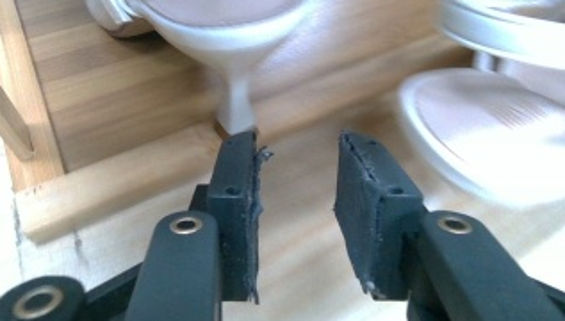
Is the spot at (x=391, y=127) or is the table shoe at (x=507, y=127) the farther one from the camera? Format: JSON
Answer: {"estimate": "spot at (x=391, y=127)"}
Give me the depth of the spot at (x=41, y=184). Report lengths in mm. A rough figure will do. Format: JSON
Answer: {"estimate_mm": 152}
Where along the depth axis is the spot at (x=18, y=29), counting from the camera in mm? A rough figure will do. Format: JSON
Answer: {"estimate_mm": 205}
